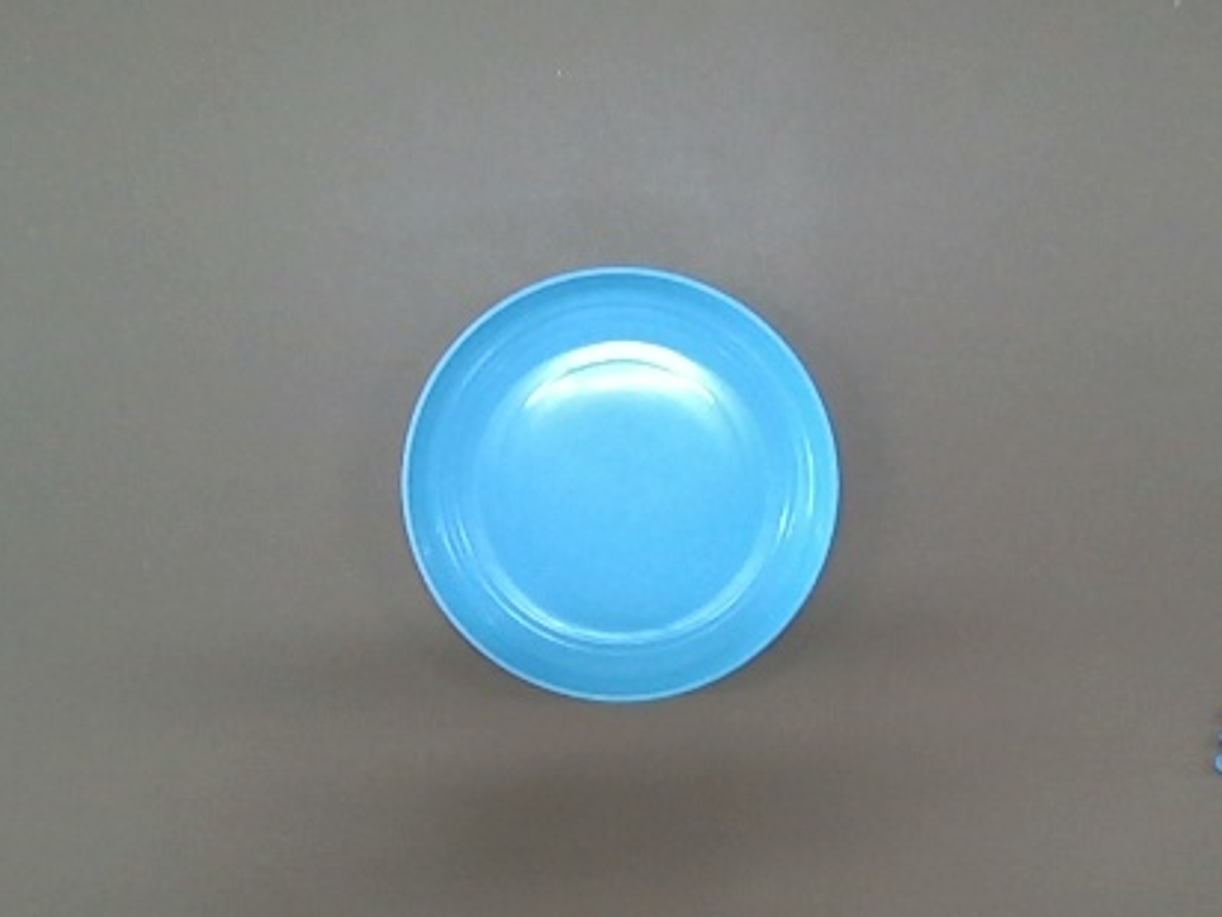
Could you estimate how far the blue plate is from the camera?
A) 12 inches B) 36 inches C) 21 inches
C
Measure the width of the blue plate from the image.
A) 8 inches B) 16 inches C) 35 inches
A
